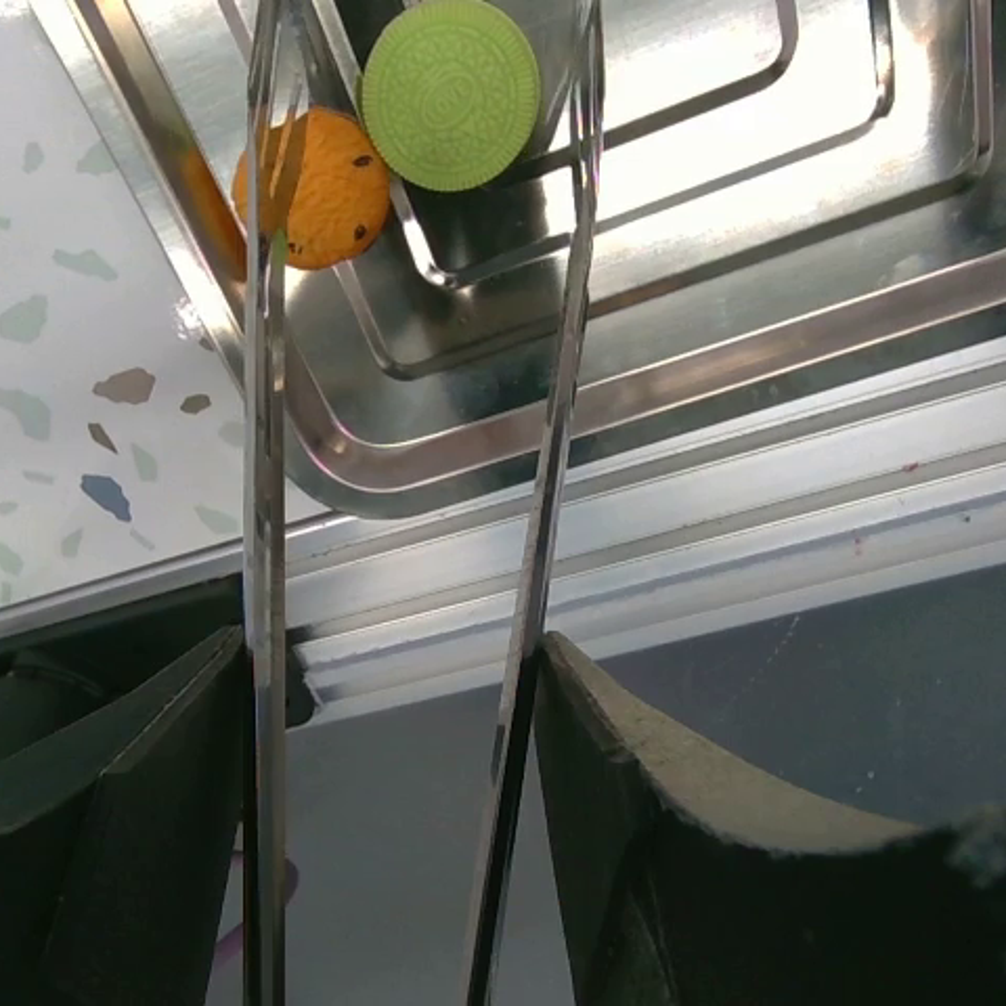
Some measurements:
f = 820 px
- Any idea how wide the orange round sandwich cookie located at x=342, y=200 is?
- ~25 mm
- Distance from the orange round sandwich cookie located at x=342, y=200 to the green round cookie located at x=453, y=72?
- ~43 mm
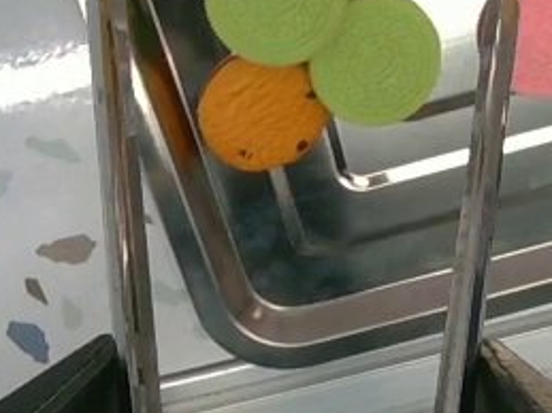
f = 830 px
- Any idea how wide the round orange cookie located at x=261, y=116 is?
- ~43 mm
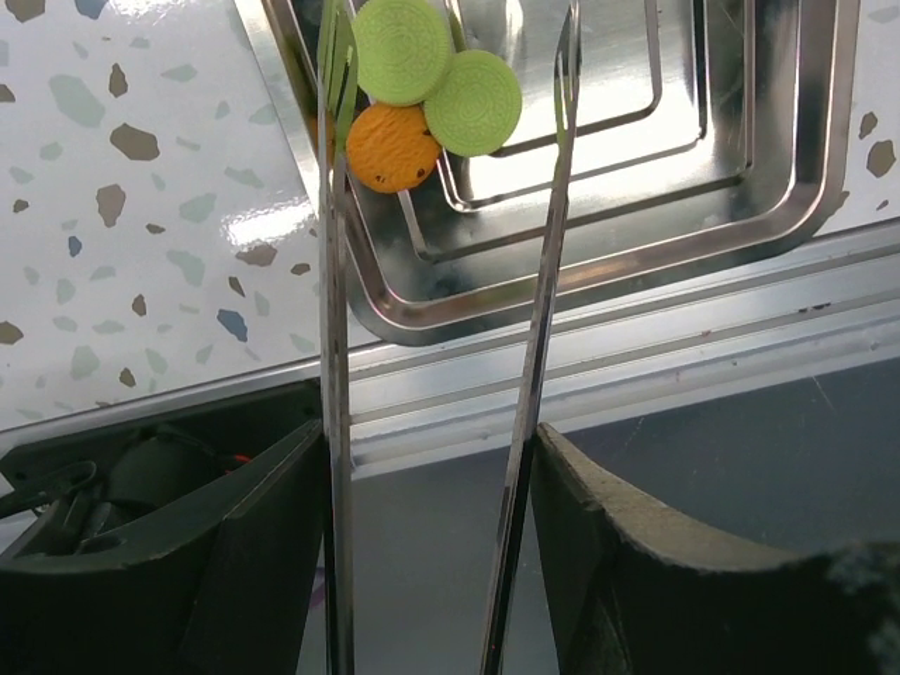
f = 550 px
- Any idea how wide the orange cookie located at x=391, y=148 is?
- ~40 mm
